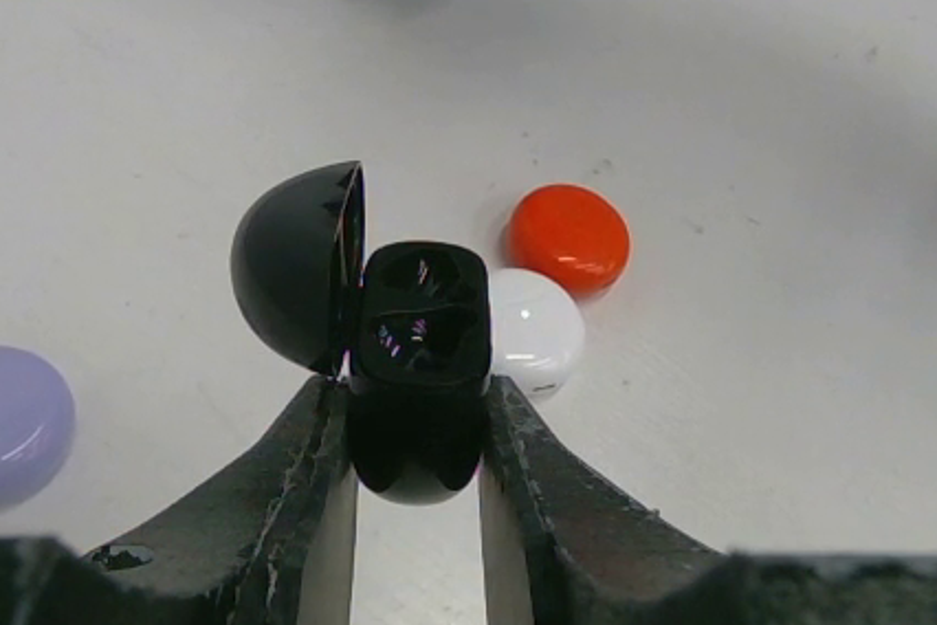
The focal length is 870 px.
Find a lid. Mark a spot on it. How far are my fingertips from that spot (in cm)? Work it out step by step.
Where the fingertips would meet: pixel (419, 397), depth ≈ 14.9 cm
Lid: pixel (298, 245), depth ≈ 12.6 cm
Forward = object depth − fingertip depth = 12.6 − 14.9 = -2.3 cm
Right of the fingertips ≈ -1.8 cm
Down from the fingertips ≈ -2.5 cm
Total distance = √(forward² + right² + down²) = √((-2.3)² + (-1.8)² + (-2.5)²) = 3.8 cm
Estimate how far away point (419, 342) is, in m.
0.13
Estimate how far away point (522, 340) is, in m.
0.31
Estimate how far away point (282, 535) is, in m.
0.08
